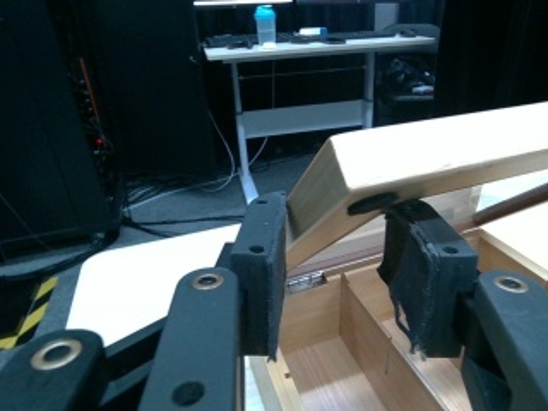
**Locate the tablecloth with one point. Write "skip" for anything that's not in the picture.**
skip

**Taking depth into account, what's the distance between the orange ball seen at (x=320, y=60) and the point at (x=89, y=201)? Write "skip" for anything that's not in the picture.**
skip

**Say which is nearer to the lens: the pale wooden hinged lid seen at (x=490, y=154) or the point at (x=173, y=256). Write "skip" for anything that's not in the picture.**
That's the pale wooden hinged lid seen at (x=490, y=154).

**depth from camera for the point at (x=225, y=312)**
I'd estimate 6.3 cm.

